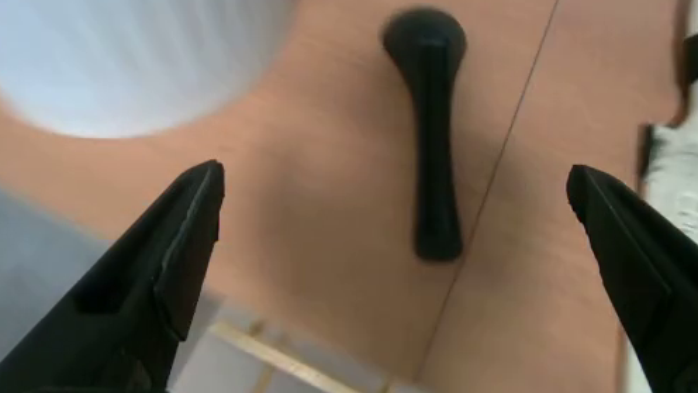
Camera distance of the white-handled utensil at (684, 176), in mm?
217 mm
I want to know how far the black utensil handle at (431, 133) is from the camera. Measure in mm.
217 mm
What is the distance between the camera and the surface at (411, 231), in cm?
21.1 cm
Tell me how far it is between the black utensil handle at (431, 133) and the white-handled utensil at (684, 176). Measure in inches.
5.0 in
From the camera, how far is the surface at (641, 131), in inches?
9.8 in
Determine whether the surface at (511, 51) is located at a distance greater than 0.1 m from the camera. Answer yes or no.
yes
